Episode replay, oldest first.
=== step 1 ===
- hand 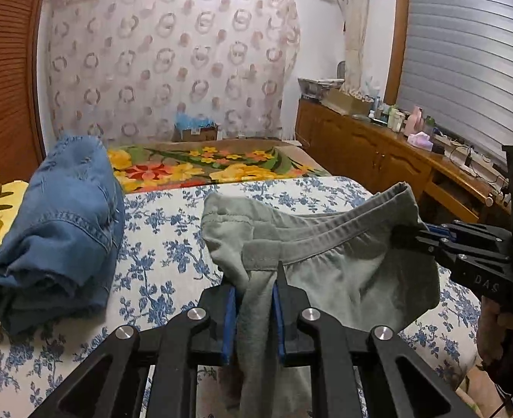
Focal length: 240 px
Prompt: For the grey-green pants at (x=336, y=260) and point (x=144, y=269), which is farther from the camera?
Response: Point (x=144, y=269).

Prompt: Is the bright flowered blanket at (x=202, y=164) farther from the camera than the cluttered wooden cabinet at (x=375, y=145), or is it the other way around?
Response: The cluttered wooden cabinet.

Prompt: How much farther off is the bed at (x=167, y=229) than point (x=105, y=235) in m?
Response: 0.129 m.

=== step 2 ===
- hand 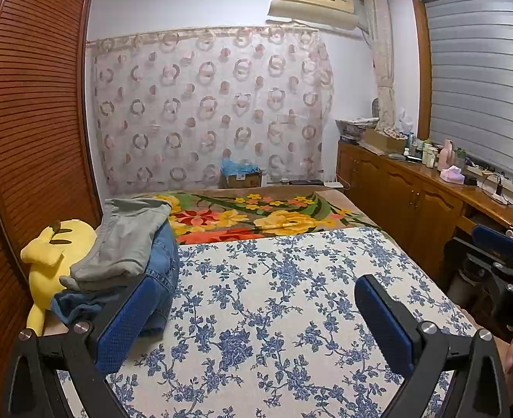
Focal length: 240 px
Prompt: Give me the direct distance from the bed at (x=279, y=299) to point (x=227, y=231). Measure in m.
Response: 0.731 m.

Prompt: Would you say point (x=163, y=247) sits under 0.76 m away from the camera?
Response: Yes.

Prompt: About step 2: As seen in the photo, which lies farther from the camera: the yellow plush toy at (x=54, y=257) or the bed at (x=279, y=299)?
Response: The yellow plush toy.

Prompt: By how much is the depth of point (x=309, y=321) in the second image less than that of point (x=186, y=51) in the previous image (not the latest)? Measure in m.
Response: 1.234 m.

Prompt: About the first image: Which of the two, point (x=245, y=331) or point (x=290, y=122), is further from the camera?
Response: Point (x=290, y=122).

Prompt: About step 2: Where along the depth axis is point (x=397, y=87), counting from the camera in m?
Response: 1.702 m.

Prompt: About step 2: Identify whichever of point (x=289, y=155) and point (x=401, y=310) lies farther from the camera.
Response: Point (x=289, y=155).

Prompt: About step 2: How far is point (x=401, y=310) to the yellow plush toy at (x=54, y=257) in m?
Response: 0.716 m.

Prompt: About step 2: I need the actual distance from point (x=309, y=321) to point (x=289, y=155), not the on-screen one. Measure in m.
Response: 1.987 m.

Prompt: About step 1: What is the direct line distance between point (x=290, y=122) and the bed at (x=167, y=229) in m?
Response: 2.113 m.

